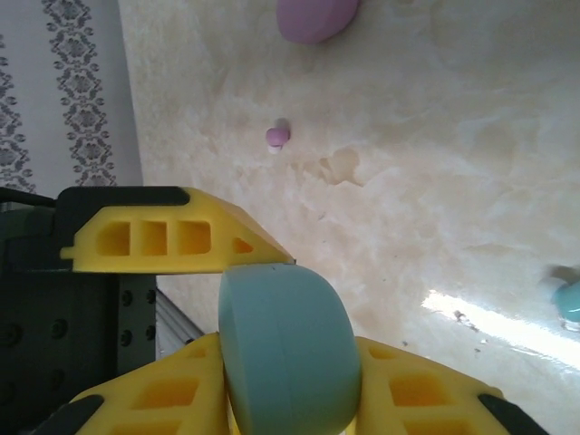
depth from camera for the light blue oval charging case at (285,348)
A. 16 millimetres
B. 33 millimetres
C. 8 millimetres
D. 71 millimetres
D
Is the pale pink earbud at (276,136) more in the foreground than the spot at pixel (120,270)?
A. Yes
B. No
B
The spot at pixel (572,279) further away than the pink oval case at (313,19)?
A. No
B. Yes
A
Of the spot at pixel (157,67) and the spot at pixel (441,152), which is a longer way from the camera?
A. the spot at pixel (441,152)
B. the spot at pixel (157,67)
B
